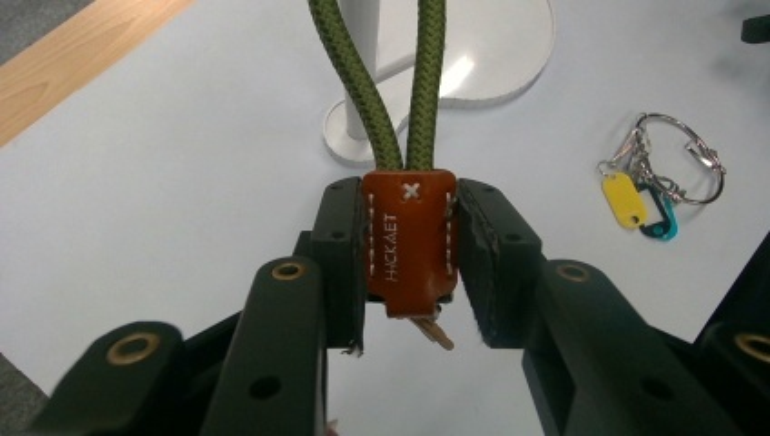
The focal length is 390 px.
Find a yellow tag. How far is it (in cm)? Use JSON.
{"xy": [623, 198], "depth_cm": 32.3}
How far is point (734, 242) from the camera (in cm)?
33.2
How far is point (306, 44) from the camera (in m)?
0.344
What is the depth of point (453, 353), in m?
0.295
